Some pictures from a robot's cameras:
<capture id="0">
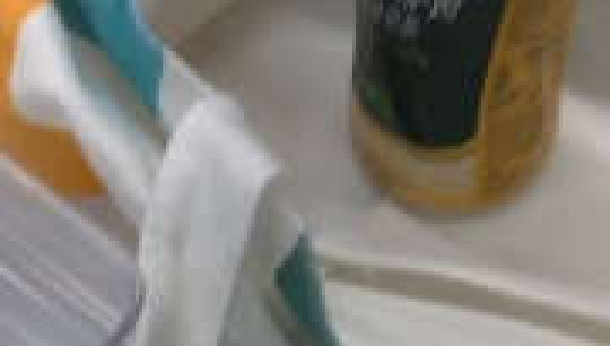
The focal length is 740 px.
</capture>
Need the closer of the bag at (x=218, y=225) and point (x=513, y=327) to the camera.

The bag at (x=218, y=225).

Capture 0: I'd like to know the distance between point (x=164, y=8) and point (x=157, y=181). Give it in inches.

3 in.

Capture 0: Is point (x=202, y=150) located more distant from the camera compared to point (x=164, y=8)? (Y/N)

N.

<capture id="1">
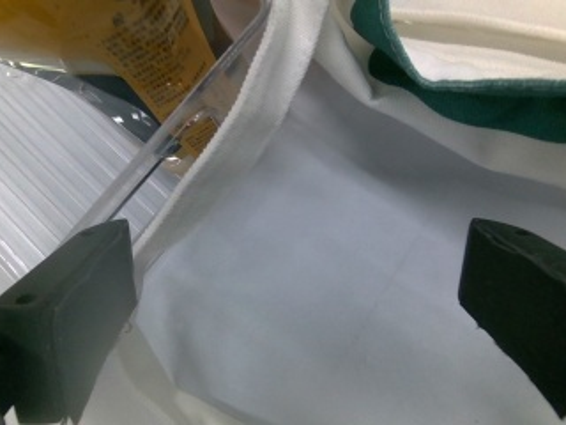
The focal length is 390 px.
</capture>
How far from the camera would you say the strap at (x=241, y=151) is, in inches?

5 in.

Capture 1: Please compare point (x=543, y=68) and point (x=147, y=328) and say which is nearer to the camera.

Point (x=543, y=68).

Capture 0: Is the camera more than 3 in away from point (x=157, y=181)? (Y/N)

Y.

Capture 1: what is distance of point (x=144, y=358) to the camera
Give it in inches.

7 in.

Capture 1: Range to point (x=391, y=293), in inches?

7 in.

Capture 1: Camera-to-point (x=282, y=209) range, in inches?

7 in.

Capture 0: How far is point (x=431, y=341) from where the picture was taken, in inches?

6 in.

